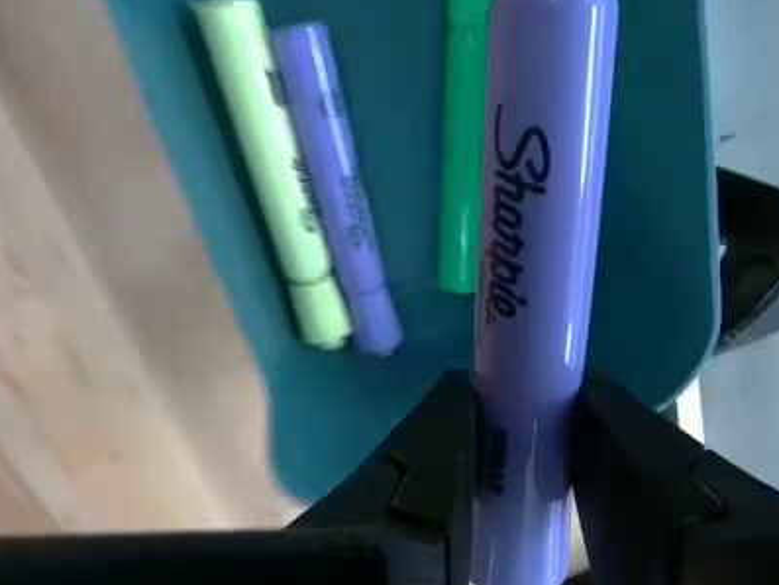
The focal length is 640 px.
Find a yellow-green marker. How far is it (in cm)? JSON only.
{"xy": [228, 16], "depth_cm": 18.6}
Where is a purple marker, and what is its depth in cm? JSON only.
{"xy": [556, 8], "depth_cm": 7.4}
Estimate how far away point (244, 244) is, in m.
0.21
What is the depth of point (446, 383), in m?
0.10
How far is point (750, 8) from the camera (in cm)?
115.3
